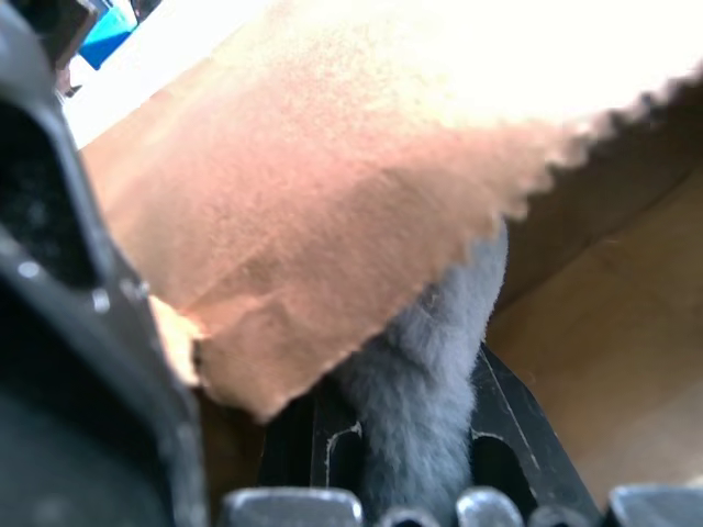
how far is it the spot at (48,494) to the spot at (301,391)
Options: 31 mm | 80 mm | 20 mm | 50 mm
Answer:
31 mm
The grey plush toy at (427,361) is how far from the camera?
Options: 13 mm | 130 mm | 29 mm | 61 mm
Answer:
61 mm
distance from the grey plush toy at (427,361) to the spot at (483,410)?
Answer:
11 mm
Can you tell how far the spot at (301,391) is from the camera?
Options: 63 mm | 114 mm
Answer:
63 mm
